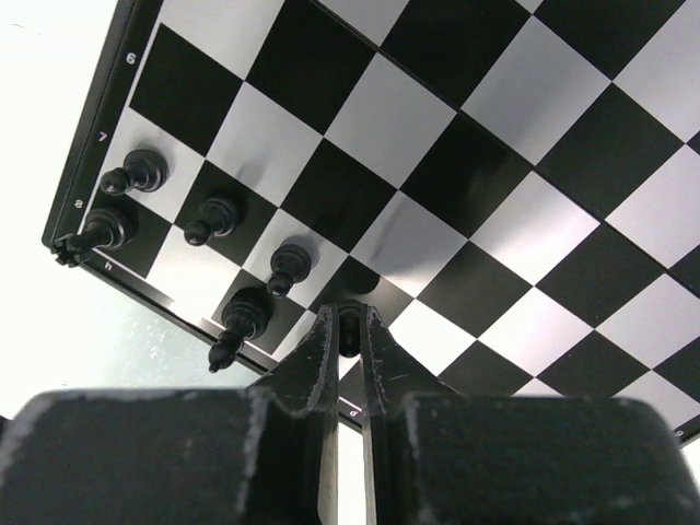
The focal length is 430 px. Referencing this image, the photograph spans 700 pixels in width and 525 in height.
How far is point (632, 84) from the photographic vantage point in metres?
0.13

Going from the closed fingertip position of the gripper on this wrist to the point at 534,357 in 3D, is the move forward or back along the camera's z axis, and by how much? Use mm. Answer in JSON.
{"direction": "forward", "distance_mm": 25}

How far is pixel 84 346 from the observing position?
0.739ft

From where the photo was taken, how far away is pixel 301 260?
16.3cm

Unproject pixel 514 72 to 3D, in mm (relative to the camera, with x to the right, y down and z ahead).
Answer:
(48, -58, 128)

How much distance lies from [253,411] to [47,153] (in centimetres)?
19.5

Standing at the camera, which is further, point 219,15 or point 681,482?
point 219,15

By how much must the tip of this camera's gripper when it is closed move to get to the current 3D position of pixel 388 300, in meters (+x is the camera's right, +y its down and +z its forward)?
(0.015, -0.003, 0.021)

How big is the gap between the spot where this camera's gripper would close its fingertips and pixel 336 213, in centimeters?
3.7

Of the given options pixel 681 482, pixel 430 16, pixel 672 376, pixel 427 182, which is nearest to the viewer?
pixel 681 482

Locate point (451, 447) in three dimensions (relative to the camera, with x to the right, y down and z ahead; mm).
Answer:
(7, 14, 32)

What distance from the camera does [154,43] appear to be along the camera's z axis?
0.454 feet

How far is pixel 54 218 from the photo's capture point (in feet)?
0.57

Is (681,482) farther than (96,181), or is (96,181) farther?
(96,181)

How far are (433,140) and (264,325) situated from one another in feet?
0.33

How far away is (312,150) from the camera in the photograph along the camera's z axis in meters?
0.15

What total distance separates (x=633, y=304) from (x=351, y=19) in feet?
0.46

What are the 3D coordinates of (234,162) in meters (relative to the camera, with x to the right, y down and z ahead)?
(-0.043, -0.037, 0.153)

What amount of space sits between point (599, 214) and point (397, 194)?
6.9 cm

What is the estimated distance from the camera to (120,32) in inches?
5.48

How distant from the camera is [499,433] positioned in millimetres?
32

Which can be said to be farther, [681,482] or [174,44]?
[174,44]

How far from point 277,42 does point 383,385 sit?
111 mm

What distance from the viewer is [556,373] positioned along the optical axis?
0.18 metres

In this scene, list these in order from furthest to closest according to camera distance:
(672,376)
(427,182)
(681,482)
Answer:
(672,376) > (427,182) > (681,482)

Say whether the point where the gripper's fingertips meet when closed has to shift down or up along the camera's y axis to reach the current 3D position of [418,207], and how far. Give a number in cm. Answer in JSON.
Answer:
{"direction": "up", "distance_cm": 3.7}

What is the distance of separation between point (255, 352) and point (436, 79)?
13.4 centimetres
